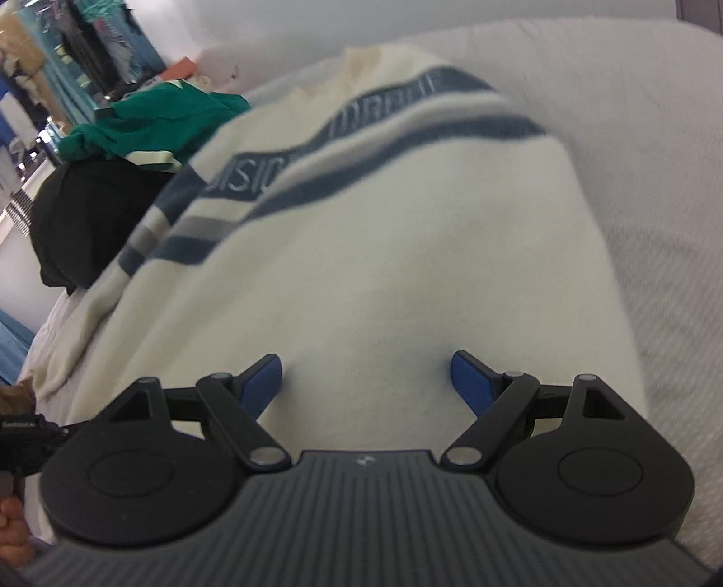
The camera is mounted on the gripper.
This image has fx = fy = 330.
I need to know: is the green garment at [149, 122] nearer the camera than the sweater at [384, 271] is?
No.

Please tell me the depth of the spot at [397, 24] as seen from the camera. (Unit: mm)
Approx. 1319 millimetres.

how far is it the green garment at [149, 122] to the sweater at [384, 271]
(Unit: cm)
Approx. 54.8 centimetres.

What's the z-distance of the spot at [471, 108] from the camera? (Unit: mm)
Approx. 242 millimetres.

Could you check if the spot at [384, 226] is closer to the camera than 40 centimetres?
Yes.

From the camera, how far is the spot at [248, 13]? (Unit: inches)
Approx. 54.2 inches.

